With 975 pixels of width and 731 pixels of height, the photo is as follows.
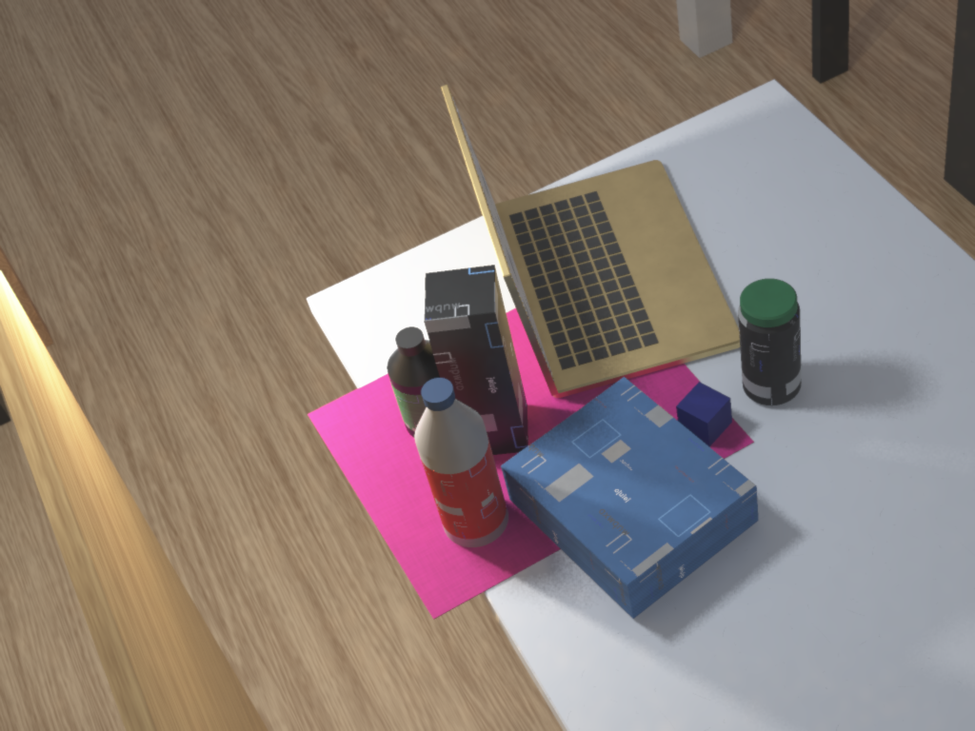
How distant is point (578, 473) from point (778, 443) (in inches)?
8.72

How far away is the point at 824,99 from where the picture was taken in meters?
3.183

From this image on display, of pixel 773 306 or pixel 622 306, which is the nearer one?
pixel 773 306

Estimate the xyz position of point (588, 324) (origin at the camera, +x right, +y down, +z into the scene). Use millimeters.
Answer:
(114, -47, 1709)

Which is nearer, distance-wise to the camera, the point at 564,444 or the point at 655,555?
the point at 655,555

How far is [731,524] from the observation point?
1483 millimetres

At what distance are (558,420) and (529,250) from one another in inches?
9.96

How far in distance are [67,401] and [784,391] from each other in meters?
0.773

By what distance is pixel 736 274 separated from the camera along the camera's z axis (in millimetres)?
1739

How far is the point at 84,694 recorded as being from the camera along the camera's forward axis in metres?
2.526

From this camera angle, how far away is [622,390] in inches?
61.98

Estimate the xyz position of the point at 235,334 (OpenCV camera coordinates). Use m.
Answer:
(-0.501, -0.062, 3.019)

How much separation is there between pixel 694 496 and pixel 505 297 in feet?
1.343

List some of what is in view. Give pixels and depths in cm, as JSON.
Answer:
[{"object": "box", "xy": [630, 495], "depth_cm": 148.6}, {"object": "cube", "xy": [705, 412], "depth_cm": 156.3}]

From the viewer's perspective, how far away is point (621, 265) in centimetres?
176.1

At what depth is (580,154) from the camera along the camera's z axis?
3198 millimetres

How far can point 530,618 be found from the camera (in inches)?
58.53

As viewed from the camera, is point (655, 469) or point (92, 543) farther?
point (655, 469)
